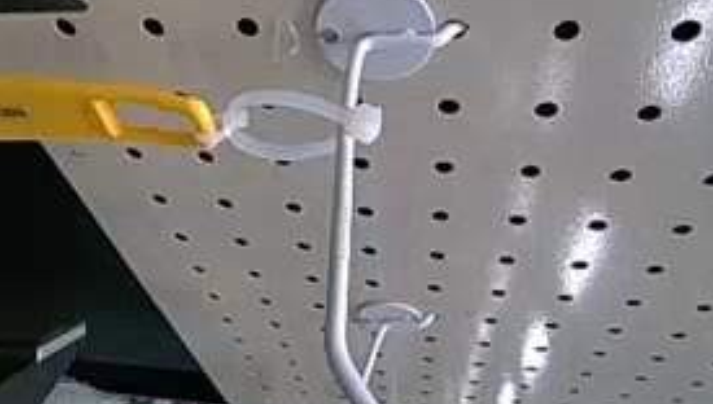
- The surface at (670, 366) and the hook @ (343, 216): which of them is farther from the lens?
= surface at (670, 366)
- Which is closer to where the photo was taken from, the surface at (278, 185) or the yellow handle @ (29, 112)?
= yellow handle @ (29, 112)
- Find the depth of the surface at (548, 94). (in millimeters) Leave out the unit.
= 164
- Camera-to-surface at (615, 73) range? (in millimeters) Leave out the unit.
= 155
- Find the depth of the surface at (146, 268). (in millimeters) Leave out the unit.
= 287
